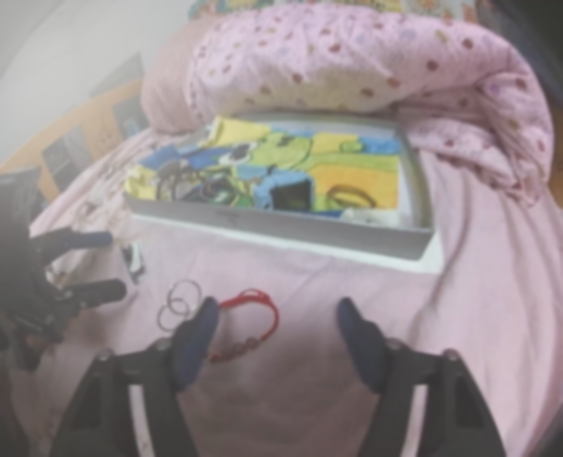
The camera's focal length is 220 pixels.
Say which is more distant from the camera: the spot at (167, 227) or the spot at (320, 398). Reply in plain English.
The spot at (167, 227), it's more distant.

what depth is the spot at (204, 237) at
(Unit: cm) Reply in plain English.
About 19.3cm from the camera.

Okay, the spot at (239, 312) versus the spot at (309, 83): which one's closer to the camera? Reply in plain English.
Should be the spot at (239, 312).

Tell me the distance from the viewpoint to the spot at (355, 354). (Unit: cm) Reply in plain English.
Looks like 8.6cm.

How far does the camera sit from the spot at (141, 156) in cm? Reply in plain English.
Approximately 39.6cm.

